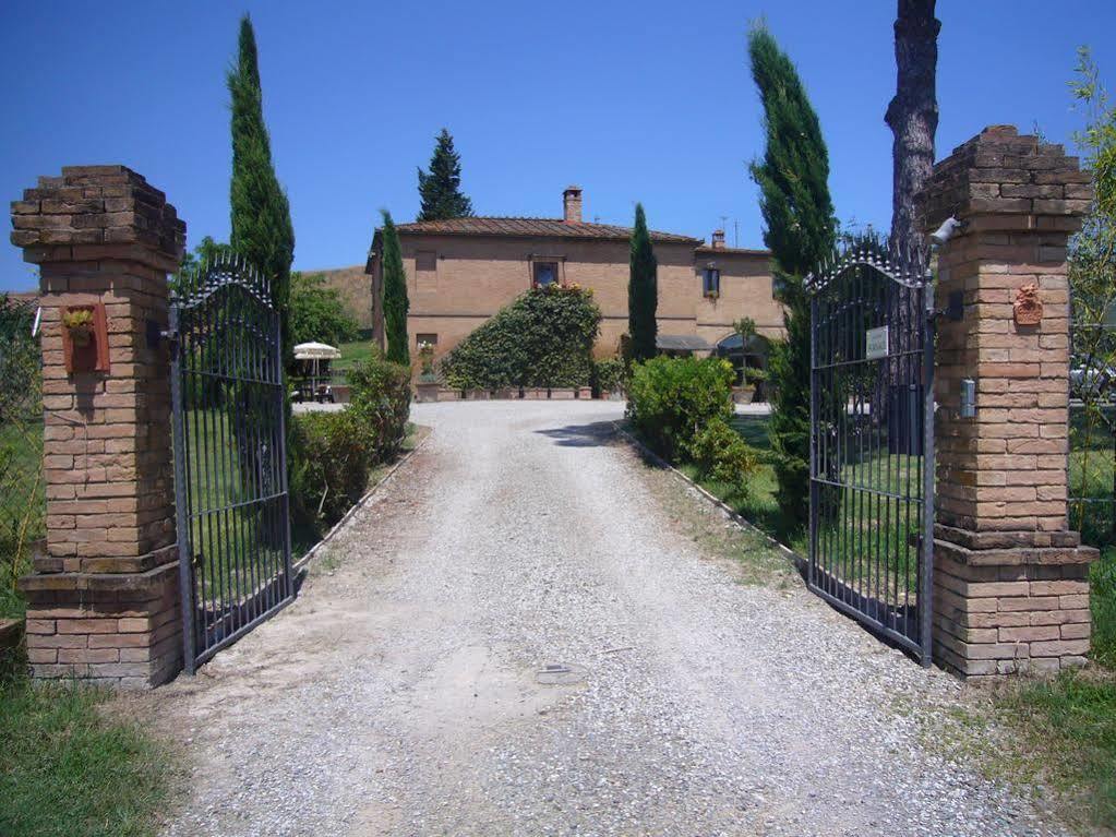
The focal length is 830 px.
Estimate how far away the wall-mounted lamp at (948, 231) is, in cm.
509.8
